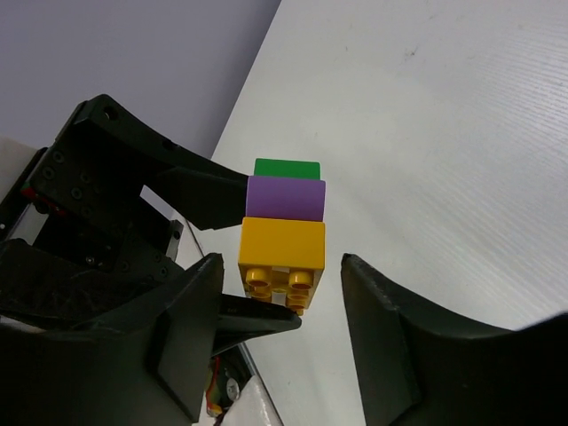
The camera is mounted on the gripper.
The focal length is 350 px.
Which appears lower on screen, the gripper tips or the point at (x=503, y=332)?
The point at (x=503, y=332) is lower in the shot.
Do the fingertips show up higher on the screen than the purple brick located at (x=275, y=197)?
No.
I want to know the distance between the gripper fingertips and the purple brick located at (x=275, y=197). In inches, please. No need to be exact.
I estimate 1 inch.
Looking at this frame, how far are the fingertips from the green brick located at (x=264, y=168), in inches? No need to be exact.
roughly 2 inches
